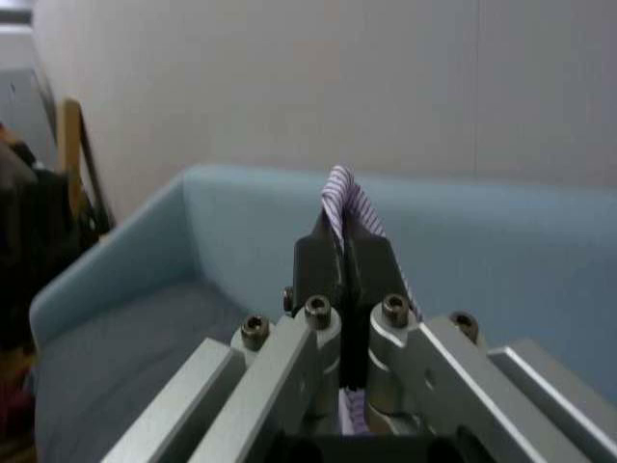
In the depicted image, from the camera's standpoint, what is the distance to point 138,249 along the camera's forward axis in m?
1.281

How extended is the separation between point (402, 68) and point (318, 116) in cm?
25.6

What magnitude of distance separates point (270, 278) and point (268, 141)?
0.336m

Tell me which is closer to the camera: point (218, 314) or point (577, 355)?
point (577, 355)

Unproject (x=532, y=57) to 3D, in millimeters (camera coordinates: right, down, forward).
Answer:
(374, -218, 509)

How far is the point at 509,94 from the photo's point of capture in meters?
0.542

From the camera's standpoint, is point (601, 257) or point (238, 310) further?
point (238, 310)

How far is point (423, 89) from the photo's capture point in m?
0.643

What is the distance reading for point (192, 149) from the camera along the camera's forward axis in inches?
56.33

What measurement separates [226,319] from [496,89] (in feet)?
2.963

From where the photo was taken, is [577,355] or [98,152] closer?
[577,355]

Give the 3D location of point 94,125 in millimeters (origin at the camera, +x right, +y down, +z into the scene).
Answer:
(-1796, -688, 2635)

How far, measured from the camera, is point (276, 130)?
99.1 centimetres

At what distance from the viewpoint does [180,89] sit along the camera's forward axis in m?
1.389

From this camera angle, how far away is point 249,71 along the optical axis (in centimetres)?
102.3

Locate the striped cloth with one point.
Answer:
[339,193]

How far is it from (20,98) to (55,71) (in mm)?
611

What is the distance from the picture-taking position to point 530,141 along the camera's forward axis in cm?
53.5
